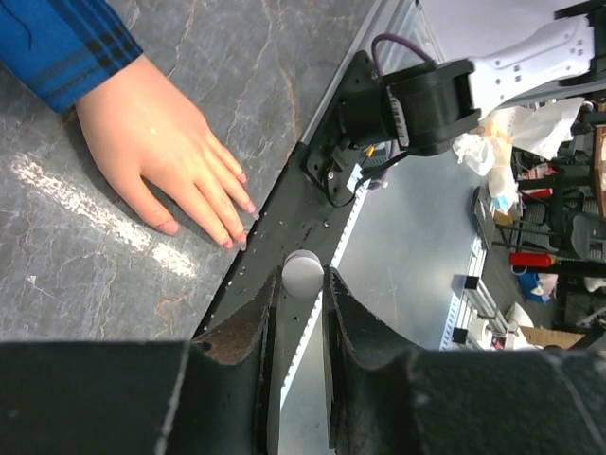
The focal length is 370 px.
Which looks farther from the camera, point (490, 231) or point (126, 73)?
point (490, 231)

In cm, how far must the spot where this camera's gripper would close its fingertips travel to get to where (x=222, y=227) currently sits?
17.5

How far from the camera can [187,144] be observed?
0.865ft

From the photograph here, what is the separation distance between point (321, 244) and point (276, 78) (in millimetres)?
183

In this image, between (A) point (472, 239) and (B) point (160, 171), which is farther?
(A) point (472, 239)

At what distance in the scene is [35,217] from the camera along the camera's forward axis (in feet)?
0.748

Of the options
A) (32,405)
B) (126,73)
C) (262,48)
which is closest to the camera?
(32,405)

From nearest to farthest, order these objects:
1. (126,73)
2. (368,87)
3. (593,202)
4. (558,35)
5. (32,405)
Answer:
1. (32,405)
2. (126,73)
3. (558,35)
4. (368,87)
5. (593,202)

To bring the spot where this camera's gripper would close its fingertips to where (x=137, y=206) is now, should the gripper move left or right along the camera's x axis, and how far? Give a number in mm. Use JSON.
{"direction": "left", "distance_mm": 118}

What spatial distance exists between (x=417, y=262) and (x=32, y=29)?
1.777 ft

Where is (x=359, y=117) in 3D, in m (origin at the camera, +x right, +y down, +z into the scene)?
(0.056, -0.124, 0.411)

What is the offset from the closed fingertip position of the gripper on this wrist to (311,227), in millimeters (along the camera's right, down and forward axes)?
(4, -21, 260)

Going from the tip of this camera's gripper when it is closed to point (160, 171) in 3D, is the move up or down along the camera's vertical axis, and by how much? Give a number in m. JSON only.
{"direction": "up", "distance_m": 0.058}

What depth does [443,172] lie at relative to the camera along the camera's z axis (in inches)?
26.60

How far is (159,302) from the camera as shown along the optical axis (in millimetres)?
287

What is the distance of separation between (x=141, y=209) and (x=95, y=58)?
99mm

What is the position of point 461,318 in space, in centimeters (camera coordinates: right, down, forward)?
(30.6, 17.9, 74.1)

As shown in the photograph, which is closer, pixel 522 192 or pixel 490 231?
pixel 490 231

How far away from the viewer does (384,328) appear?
88mm

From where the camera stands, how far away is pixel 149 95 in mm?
243

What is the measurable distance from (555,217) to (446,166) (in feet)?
10.712

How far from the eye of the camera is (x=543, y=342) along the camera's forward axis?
10.124ft

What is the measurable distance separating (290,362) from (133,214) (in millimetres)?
219

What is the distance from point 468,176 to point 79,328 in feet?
2.408

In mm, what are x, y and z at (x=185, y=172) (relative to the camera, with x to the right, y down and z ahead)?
(-89, -40, 266)

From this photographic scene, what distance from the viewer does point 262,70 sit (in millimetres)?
363

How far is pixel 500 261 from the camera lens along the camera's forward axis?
3744 mm
